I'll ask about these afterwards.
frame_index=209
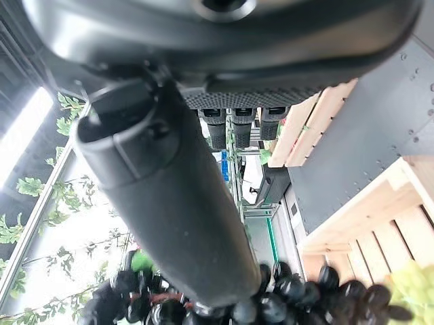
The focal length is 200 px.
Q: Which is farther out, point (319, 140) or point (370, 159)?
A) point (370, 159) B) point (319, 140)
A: B) point (319, 140)
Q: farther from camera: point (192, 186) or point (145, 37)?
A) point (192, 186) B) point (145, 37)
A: A) point (192, 186)
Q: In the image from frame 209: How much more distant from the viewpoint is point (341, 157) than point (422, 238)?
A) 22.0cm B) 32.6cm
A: A) 22.0cm
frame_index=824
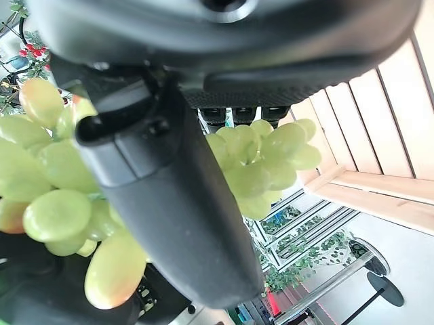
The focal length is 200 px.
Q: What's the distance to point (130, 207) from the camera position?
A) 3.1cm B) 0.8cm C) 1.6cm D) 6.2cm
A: D) 6.2cm
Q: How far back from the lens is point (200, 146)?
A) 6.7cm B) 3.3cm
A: A) 6.7cm
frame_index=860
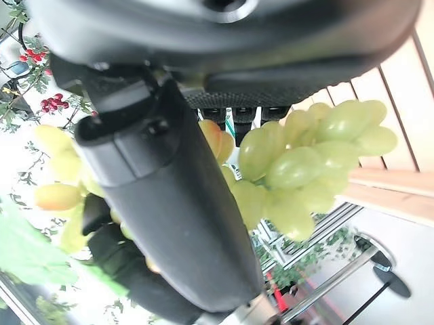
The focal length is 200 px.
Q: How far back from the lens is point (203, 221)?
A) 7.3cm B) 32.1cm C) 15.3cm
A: A) 7.3cm
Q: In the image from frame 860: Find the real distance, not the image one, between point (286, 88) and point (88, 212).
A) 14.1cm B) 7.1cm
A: A) 14.1cm
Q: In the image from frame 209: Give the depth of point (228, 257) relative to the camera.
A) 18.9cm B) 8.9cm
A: B) 8.9cm
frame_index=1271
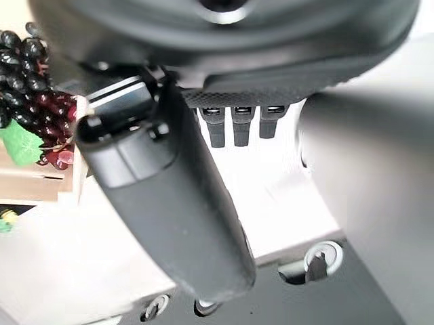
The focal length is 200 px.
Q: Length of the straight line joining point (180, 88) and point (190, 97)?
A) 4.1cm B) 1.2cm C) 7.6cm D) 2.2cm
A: D) 2.2cm
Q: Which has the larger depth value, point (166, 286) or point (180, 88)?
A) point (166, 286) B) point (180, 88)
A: A) point (166, 286)
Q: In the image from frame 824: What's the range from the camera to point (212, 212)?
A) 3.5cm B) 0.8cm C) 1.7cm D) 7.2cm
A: D) 7.2cm
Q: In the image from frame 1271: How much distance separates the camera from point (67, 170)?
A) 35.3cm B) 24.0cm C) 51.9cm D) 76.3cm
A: A) 35.3cm
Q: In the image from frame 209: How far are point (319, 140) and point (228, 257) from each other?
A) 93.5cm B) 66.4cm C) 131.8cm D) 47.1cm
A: B) 66.4cm
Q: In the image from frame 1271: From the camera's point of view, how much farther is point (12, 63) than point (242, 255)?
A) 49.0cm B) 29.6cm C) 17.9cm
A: C) 17.9cm
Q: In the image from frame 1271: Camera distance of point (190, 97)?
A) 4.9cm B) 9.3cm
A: B) 9.3cm
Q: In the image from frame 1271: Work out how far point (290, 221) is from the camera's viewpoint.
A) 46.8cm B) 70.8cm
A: B) 70.8cm
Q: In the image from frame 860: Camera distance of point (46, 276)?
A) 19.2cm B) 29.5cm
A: A) 19.2cm
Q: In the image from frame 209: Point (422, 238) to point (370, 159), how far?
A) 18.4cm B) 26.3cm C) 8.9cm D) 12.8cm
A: A) 18.4cm
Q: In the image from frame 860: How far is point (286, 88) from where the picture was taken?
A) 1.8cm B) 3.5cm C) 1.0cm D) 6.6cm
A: D) 6.6cm
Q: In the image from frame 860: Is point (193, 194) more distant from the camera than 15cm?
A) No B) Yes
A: A) No
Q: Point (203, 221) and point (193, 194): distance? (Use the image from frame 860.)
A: 1.3cm
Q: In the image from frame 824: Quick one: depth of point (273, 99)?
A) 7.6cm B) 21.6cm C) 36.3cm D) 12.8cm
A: A) 7.6cm
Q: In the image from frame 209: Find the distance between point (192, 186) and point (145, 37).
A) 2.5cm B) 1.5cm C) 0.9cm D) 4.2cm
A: D) 4.2cm
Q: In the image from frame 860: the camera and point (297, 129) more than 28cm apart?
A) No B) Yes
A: A) No
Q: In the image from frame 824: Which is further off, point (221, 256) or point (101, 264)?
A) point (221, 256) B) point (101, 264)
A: B) point (101, 264)
